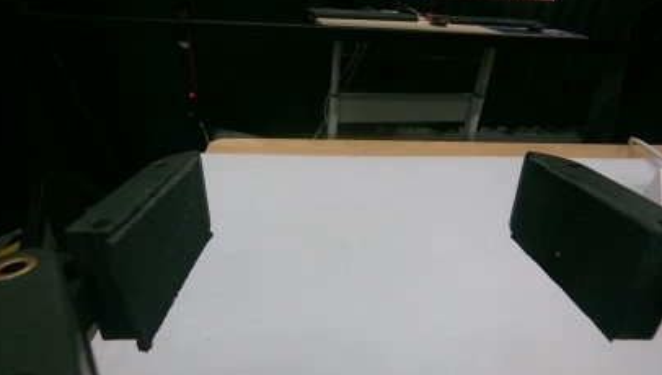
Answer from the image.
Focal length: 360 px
- Where along the depth axis is the surface at <318, 364>, counting from the camera (m)?
- 0.21 m.
- Say which is more distant from the camera: the surface at <222, 232> or the surface at <447, 111>.
- The surface at <447, 111>.
- Estimate how far from the lens the surface at <291, 97> is. (in m)
- 2.06 m.
- Is the camera closer to the surface at <493, 103> than to the surface at <377, 98>? Answer yes or no.
- No.
- From where this photo was taken, how far away is the surface at <434, 310> (m)?
- 0.25 m.
- The surface at <434, 310> is how far from the surface at <291, 97> (m)?
- 1.94 m.
